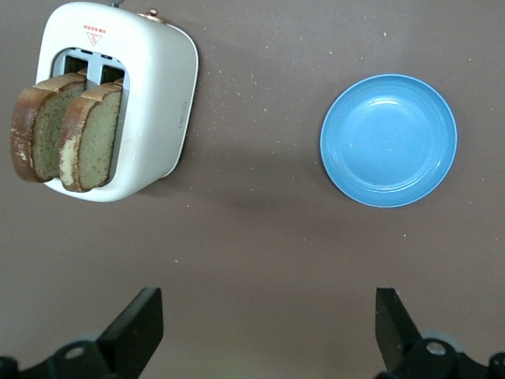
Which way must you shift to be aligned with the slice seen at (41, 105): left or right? left
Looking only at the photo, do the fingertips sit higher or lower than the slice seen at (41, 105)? lower
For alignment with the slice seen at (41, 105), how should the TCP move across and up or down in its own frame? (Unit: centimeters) left: 22.4, up: 9.6
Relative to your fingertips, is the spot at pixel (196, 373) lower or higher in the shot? lower
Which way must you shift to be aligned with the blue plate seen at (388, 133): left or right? right
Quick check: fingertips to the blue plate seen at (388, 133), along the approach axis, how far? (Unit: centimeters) 38.5
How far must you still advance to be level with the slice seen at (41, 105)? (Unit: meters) 0.179
